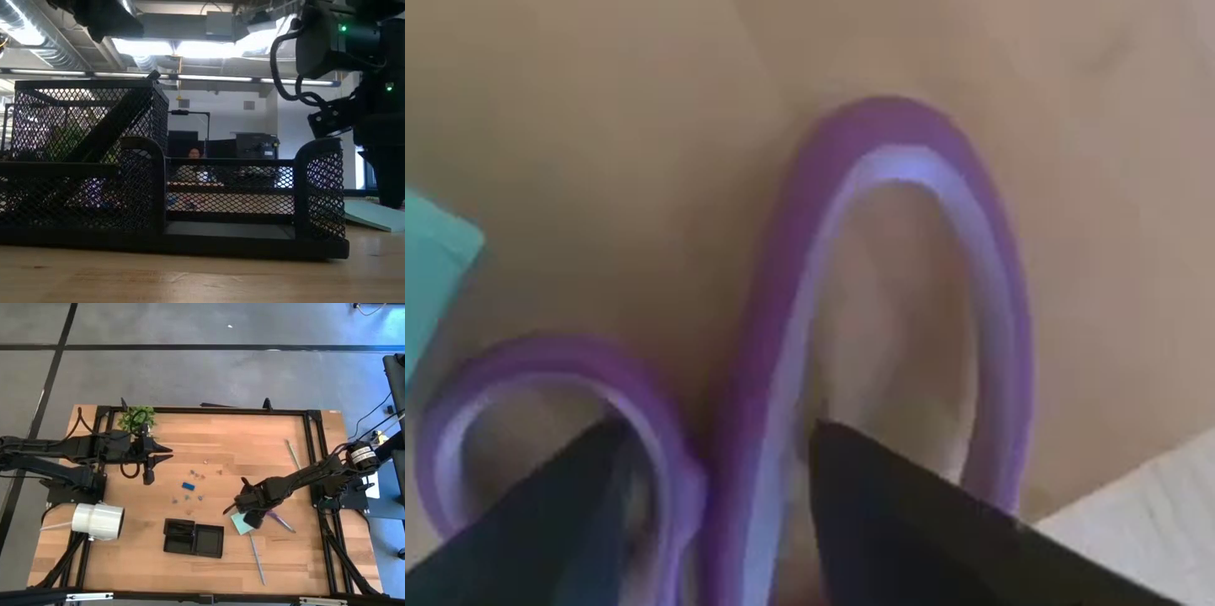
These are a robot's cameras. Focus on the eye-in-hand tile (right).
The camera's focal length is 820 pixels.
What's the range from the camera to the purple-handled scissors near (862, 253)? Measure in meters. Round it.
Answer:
0.10 m
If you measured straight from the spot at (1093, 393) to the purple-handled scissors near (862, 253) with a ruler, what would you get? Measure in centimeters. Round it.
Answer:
4 cm
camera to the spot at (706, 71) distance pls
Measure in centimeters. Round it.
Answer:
9 cm
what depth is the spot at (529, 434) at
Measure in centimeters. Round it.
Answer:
10 cm
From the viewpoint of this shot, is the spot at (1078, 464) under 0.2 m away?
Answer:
Yes
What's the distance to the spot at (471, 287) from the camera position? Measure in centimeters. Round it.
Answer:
9 cm
